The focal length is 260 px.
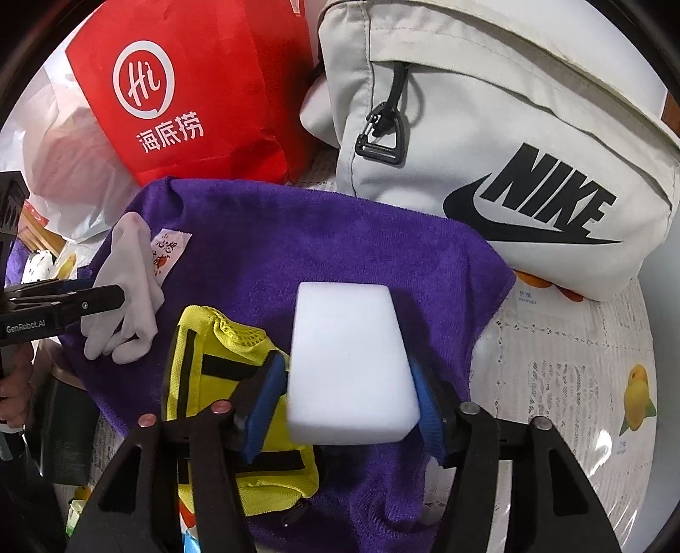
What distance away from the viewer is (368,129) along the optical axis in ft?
0.457

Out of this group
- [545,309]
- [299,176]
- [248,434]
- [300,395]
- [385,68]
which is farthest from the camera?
[299,176]

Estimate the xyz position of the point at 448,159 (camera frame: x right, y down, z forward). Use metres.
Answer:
(0.057, -0.072, 0.125)

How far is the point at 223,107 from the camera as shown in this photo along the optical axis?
0.495 feet

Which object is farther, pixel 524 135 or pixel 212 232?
pixel 212 232

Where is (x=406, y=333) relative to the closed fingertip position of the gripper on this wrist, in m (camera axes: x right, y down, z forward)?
(0.034, -0.011, 0.018)

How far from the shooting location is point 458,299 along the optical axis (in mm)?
135

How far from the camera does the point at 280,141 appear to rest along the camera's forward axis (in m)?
0.187

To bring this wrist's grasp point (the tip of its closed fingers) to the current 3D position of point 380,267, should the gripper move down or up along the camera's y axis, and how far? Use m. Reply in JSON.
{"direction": "up", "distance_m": 0.051}

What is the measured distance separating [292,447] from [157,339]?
0.458 feet

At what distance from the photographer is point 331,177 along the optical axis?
0.246m

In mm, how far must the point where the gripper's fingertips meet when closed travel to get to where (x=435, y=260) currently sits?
81

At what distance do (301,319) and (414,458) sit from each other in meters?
0.084

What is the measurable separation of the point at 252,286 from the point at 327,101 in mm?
150

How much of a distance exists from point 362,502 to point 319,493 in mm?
25

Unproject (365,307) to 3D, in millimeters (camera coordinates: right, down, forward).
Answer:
(10, 9, 128)

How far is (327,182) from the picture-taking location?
243 millimetres

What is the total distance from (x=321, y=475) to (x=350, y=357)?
0.074 m

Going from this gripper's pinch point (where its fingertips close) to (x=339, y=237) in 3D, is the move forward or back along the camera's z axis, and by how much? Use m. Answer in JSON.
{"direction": "forward", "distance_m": 0.054}

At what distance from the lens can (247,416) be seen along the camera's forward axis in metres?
0.070

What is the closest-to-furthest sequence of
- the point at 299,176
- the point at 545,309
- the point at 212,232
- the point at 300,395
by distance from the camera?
the point at 300,395 < the point at 545,309 < the point at 212,232 < the point at 299,176

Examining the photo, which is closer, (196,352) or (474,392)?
(196,352)

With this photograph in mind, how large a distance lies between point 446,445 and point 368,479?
0.073 m

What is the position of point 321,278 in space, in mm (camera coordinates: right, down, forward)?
(-17, -7, 178)

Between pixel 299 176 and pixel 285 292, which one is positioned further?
pixel 299 176

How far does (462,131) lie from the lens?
0.112 m

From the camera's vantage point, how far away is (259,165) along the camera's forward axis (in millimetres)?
203
